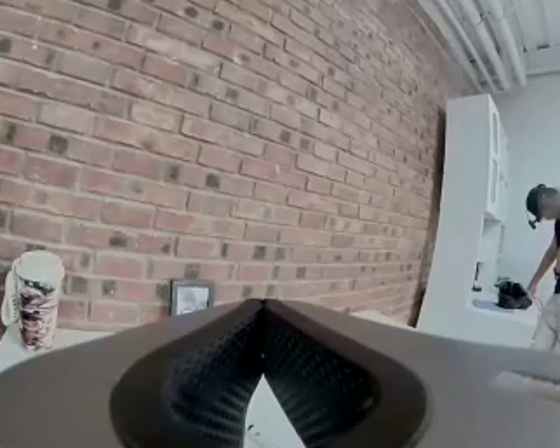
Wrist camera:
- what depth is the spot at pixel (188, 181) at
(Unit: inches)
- I'd estimate 22.8 in.
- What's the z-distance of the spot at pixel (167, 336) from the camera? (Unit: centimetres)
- Roughly 8.3 cm.
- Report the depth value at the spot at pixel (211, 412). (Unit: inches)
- It's about 3.2 in away.
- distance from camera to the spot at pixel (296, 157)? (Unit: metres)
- Roughly 0.758 m from the viewpoint.
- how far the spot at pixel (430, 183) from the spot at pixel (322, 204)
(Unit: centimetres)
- I'd say 87.6 cm.
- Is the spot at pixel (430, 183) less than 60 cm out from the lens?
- No
